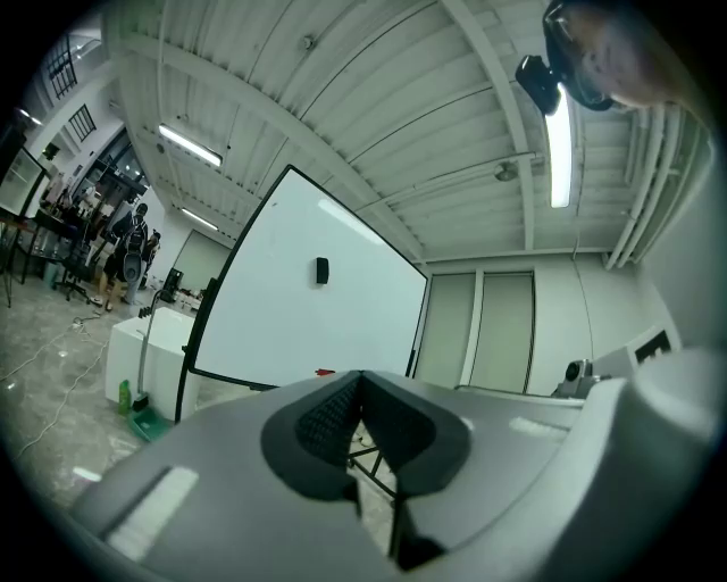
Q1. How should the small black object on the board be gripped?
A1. Gently by its sides, then pull straight off.

Q2. Which is nearer to us in this shot, the eraser at (320,269) or the point at (300,398)?
A2. the point at (300,398)

Q3. From the camera, how far is the point at (332,190)? Roughly is fine.
A3. approximately 76in

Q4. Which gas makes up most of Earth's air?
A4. Nitrogen

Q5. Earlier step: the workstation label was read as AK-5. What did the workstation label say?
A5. The workstation label said AK-5.

Q6. Distance of the point at (393,445) from the lens? Roughly is fine.
A6. approximately 3in

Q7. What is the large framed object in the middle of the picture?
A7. It is a whiteboard with a dark frame.

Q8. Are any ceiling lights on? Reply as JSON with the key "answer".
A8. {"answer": "yes"}

Q9. The point at (422,397) or the point at (297,352), farther from camera?
A9. the point at (297,352)

